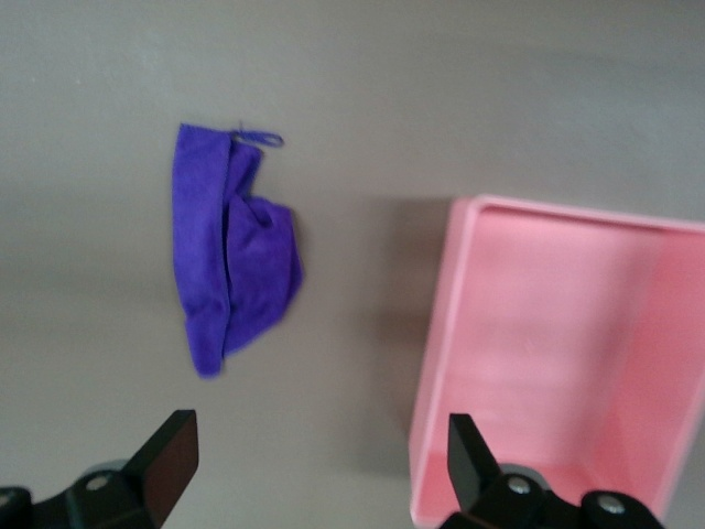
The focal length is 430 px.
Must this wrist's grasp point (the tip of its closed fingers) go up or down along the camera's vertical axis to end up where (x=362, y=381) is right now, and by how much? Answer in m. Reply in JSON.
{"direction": "down", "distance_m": 0.071}

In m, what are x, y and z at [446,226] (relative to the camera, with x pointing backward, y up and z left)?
(-0.433, 0.040, -0.093)

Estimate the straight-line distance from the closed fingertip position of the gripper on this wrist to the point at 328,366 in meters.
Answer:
0.318

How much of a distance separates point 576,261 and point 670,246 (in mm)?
88

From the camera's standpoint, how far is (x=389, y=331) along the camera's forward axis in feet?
1.524

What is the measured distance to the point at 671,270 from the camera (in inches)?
16.41

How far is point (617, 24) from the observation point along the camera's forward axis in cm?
38.4

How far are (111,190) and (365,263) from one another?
26.6 cm

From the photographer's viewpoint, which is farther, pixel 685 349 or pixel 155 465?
pixel 685 349

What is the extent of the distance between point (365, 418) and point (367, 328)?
0.370 ft

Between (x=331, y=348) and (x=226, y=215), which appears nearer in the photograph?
(x=226, y=215)

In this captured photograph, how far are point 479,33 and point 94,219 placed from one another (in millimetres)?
417

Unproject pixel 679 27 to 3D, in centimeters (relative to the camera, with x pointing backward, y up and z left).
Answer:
(-38.5, 21.7, -29.4)

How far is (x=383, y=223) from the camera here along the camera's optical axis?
0.433 meters

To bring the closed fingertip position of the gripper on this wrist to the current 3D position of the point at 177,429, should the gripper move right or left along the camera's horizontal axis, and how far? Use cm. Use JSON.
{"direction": "left", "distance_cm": 4.5}

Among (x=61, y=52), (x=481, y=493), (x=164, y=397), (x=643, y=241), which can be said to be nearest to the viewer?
(x=481, y=493)

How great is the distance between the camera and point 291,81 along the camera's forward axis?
397 mm

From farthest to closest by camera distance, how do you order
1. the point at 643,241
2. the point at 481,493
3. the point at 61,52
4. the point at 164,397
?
the point at 164,397 > the point at 643,241 > the point at 61,52 > the point at 481,493

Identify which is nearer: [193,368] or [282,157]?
[282,157]

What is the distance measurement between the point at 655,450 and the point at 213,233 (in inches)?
18.90

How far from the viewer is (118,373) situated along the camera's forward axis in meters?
0.479

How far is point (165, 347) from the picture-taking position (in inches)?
18.53

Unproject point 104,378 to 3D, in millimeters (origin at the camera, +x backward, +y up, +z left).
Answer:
(-480, -128, 285)

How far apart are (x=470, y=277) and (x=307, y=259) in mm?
170

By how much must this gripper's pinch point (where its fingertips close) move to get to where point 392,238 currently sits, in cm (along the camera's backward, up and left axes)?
(-27.3, 8.8, -4.9)

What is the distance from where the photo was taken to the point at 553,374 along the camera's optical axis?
18.65 inches

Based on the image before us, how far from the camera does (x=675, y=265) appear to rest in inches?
16.19
